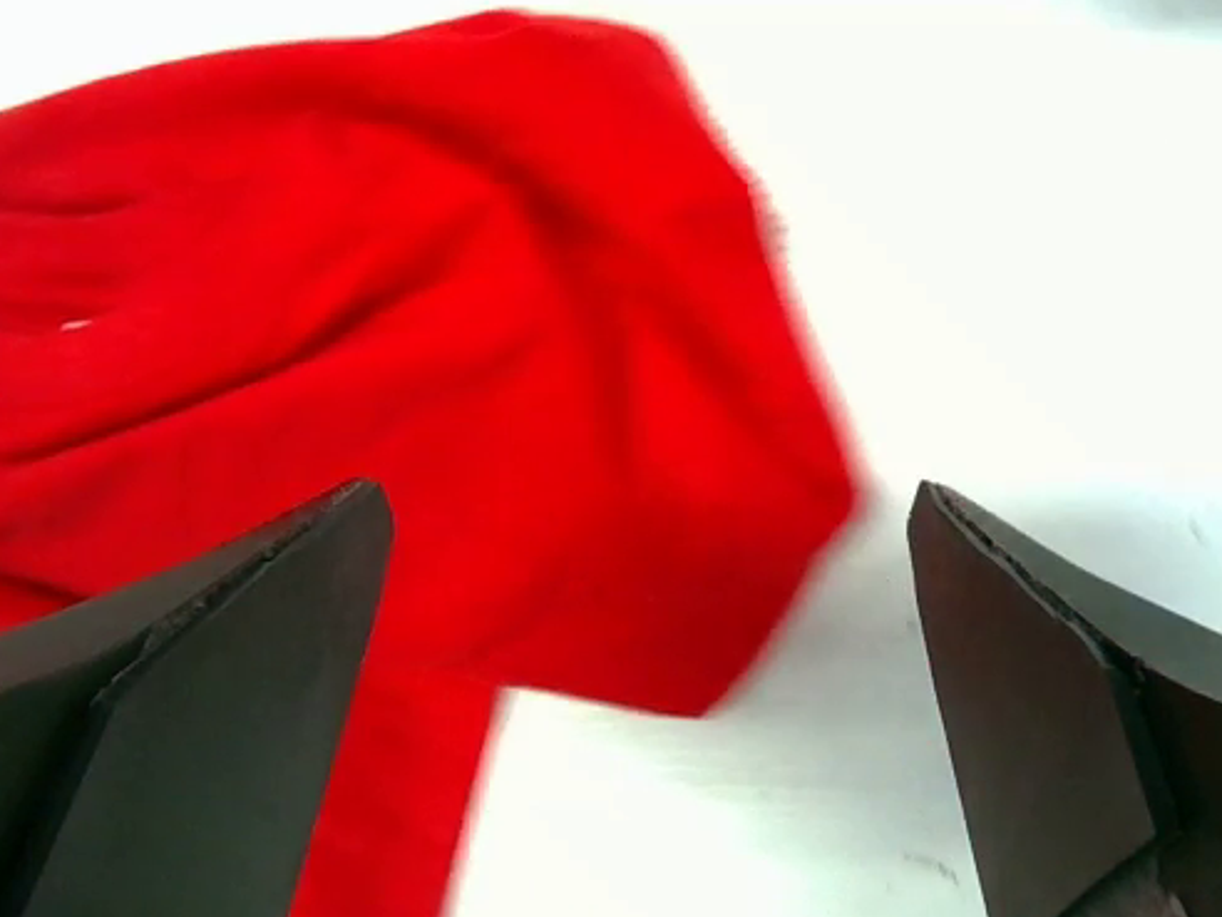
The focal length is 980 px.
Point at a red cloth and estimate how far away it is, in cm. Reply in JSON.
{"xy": [448, 264], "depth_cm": 26.9}
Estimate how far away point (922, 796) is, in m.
0.262
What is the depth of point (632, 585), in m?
0.267
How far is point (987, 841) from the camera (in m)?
0.115
